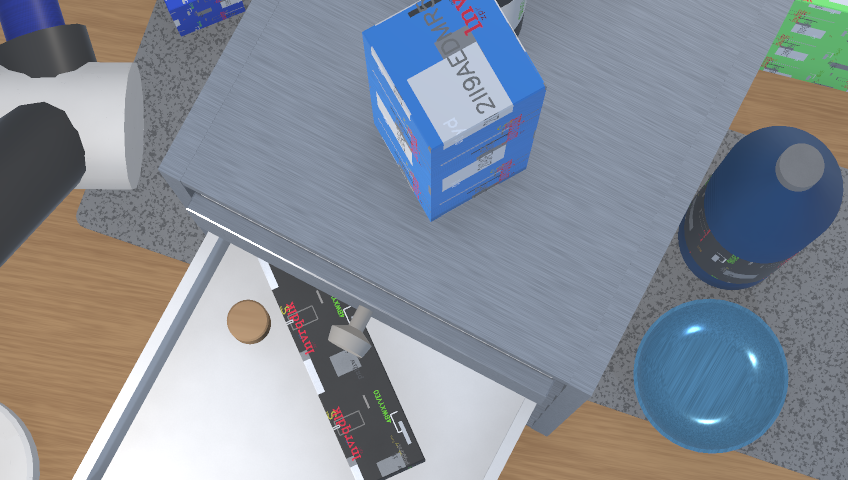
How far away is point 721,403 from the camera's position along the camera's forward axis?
159.0 cm

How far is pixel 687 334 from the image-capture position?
1.60 meters

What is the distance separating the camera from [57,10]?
5.014ft

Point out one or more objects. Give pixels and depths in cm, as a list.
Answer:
- cylinder (248, 321): 130.8 cm

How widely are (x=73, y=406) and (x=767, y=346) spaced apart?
566 mm

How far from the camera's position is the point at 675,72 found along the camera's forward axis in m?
1.18

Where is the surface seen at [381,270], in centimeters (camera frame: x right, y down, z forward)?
(-2.5, 1.8, 116.5)

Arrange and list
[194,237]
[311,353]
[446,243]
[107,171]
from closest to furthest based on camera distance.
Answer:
[446,243] → [311,353] → [107,171] → [194,237]

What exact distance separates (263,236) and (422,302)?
10.7cm

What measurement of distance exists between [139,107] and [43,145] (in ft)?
0.41

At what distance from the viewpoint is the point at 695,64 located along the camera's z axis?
3.884 feet

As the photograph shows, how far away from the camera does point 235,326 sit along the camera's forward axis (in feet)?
4.29

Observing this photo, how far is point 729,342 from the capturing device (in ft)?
5.24

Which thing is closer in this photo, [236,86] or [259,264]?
[236,86]

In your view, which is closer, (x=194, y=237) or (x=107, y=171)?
(x=107, y=171)

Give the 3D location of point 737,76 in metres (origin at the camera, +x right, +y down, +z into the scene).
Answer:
(0.189, -0.099, 1.182)

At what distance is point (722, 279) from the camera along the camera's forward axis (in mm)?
1563

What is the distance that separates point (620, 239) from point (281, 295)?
0.25m
